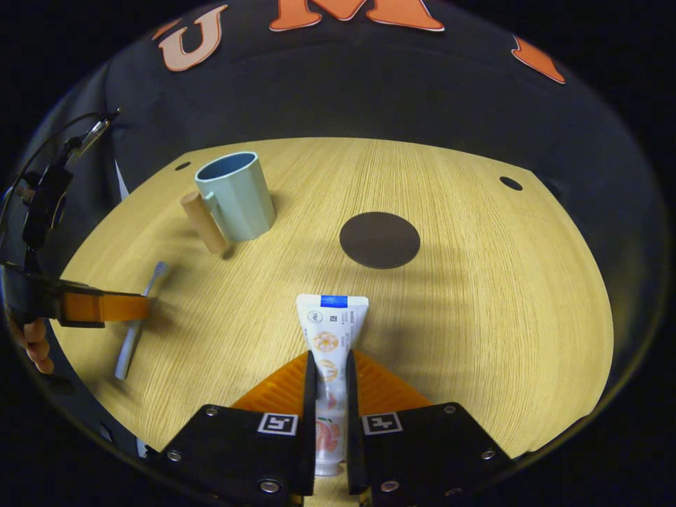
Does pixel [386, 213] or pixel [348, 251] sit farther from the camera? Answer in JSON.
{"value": "pixel [386, 213]"}
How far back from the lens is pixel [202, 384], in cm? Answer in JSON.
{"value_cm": 14.7}
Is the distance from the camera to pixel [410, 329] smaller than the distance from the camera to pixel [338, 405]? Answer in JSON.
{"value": false}
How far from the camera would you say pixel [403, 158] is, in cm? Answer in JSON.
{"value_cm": 41.7}
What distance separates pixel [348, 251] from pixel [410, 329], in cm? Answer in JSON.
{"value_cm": 11.5}
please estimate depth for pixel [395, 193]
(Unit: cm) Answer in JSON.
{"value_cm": 32.7}
